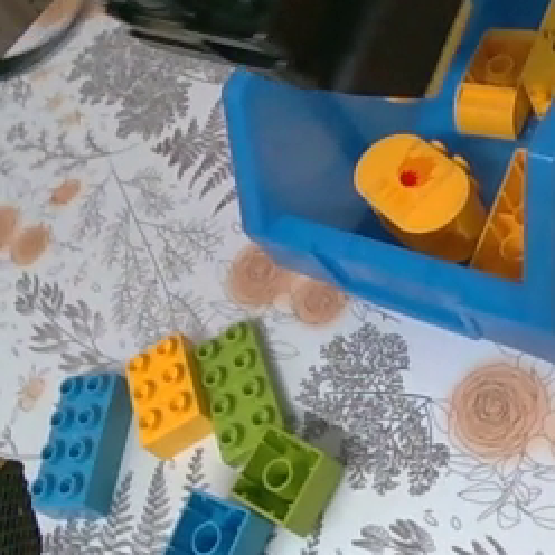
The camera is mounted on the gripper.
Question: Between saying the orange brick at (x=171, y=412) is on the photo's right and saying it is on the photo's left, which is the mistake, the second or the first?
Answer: The first

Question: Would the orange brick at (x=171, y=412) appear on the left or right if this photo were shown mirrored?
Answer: Right

